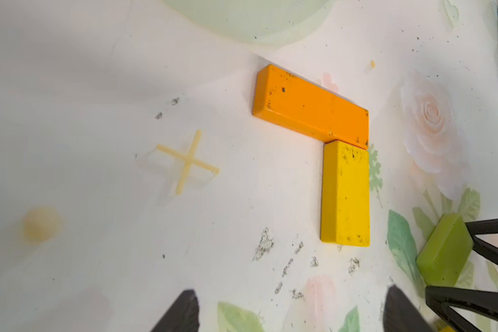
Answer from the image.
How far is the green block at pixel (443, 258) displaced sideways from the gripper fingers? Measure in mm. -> right by 116 millimetres
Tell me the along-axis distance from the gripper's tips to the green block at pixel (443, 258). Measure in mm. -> around 123 millimetres
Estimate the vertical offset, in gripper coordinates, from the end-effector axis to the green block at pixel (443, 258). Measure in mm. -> down by 117 millimetres
